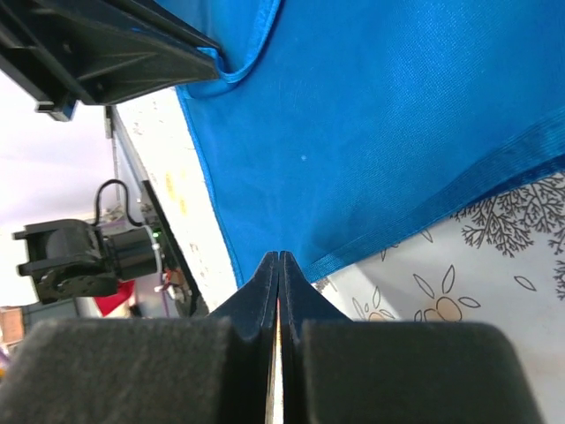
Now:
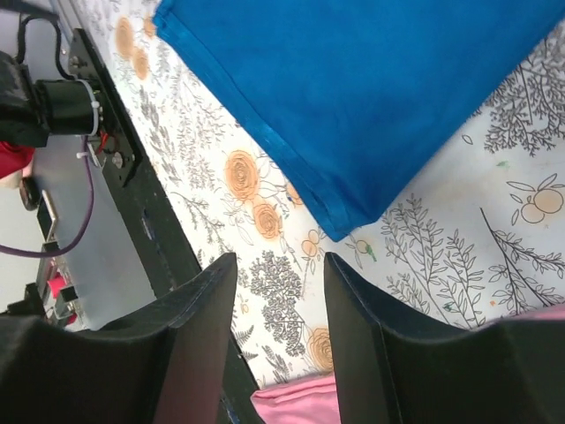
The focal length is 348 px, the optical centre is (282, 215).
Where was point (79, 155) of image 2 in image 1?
[157, 289]
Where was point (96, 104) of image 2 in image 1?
[157, 246]
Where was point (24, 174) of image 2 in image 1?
[130, 304]
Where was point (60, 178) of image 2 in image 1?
[152, 307]
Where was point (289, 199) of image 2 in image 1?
hidden
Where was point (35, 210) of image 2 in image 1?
hidden
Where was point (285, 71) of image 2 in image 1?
[284, 202]
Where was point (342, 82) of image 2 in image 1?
[337, 210]
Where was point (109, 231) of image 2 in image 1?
hidden
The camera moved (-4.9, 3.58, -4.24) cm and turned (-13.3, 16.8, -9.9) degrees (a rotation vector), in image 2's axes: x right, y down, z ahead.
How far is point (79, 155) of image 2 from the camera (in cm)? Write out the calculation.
Match in image 1: (157, 289)
Lens distortion: small
Without the rotation = (157, 289) rotated by (13.3, -16.8, 9.9) degrees = (22, 177)
Disparity in x = 22 - 79 = -57 px
Pixels from centre = 22 - 282 = -260 px
Depth = (focal length × move right - pixels from centre × move ahead) / disparity = (348 × (-4.9) - (-260) × (-4.24)) / (-57) = (-1705.2 - 1102.4) / (-57) = -2807.6 / (-57) = 49.3 cm
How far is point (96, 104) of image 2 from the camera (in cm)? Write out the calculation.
Match in image 1: (157, 246)
Lens distortion: small
Without the rotation = (157, 246) rotated by (13.3, -16.8, 9.9) degrees = (24, 127)
Disparity in x = 24 - 96 = -72 px
Pixels from centre = 24 - 282 = -258 px
Depth = (focal length × move right - pixels from centre × move ahead) / disparity = (348 × (-4.9) - (-258) × (-4.24)) / (-72) = (-1705.2 - 1093.92) / (-72) = -2799.12 / (-72) = 38.9 cm
